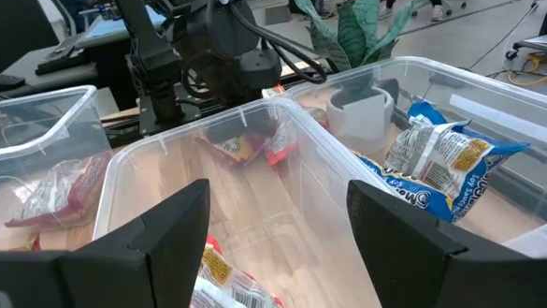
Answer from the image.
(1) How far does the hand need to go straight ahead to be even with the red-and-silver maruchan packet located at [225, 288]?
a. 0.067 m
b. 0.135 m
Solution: a
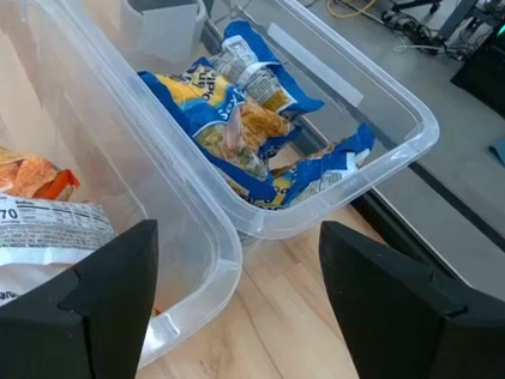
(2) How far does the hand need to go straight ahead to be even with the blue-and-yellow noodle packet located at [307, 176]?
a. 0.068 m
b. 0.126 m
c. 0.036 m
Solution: b
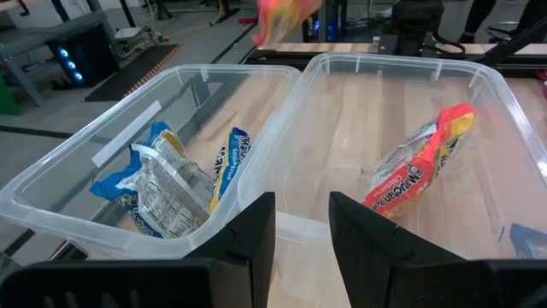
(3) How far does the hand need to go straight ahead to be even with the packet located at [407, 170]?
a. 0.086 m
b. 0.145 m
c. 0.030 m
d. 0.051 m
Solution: b
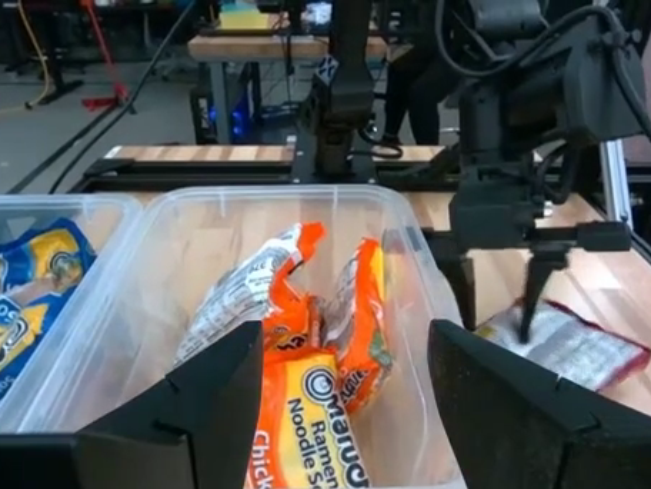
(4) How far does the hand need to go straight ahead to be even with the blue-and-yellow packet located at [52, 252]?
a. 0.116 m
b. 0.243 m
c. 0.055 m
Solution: b
